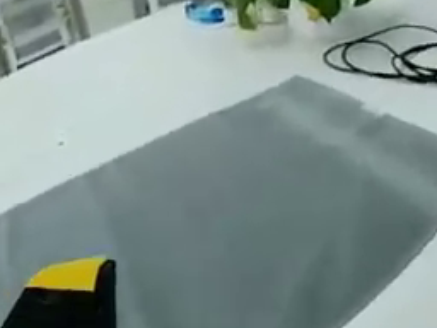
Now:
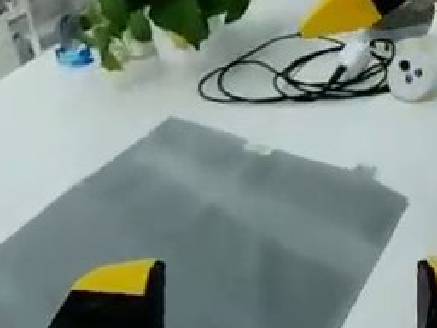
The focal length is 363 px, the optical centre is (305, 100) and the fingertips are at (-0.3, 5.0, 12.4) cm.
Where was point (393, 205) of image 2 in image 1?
out of view
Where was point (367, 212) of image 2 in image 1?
out of view
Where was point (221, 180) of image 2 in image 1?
[336, 130]
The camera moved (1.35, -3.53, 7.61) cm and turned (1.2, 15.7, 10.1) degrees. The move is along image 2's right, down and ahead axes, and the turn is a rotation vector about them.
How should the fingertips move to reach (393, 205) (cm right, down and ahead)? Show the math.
Match in image 1: out of view, so can't triangulate
Depth ≈ 32.0 cm
Right of the camera ≈ 8.1 cm
Down from the camera ≈ 9.7 cm
Offset = (right, down, depth) − fingertips = (8.1, 9.7, 32.0) − (-0.3, 5.0, 12.4) = (8.4, 4.7, 19.6) cm
If I closed now, would that point be between the fingertips? no
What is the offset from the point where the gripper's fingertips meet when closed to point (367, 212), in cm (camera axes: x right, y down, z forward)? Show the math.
Match in image 1: out of view, so can't triangulate
Depth ≈ 31.7 cm
Right of the camera ≈ 5.7 cm
Down from the camera ≈ 10.2 cm
Offset = (right, down, depth) − fingertips = (5.7, 10.2, 31.7) − (-0.3, 5.0, 12.4) = (6.0, 5.2, 19.3) cm
If I closed now, would that point be between the fingertips? no
